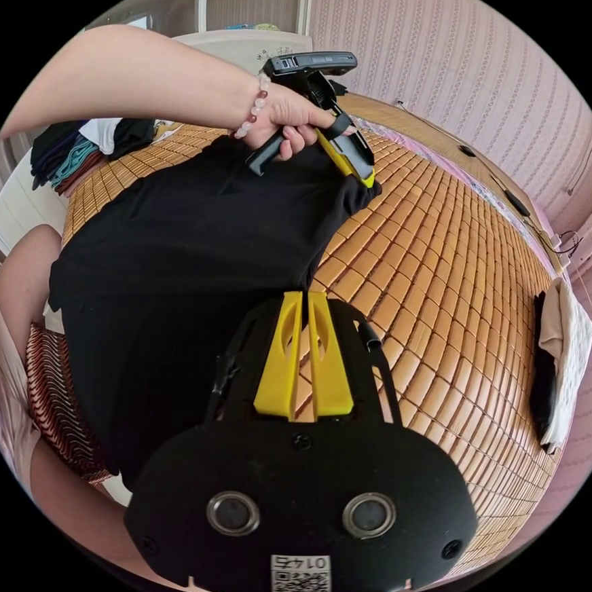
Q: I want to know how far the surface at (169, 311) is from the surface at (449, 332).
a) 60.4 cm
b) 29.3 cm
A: b) 29.3 cm
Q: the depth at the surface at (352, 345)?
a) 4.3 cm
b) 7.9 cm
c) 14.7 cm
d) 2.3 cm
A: b) 7.9 cm
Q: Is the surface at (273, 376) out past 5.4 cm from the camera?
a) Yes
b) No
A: a) Yes
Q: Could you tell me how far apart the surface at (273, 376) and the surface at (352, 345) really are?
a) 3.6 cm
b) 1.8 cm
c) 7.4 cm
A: a) 3.6 cm
